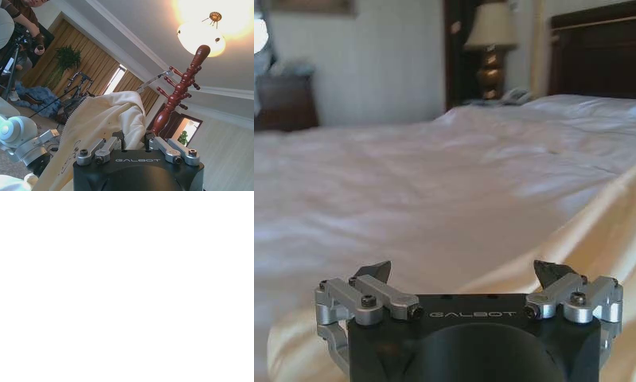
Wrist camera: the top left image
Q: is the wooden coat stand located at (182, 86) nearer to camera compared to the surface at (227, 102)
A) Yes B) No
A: A
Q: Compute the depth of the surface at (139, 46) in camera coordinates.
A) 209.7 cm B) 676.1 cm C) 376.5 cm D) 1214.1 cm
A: C
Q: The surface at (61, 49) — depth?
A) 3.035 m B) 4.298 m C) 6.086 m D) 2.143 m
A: B
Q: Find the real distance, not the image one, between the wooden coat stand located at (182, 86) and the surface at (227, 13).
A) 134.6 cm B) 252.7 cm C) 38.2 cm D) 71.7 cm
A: A
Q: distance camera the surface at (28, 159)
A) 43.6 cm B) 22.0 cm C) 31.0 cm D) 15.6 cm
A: A
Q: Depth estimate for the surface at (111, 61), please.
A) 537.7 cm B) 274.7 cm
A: A
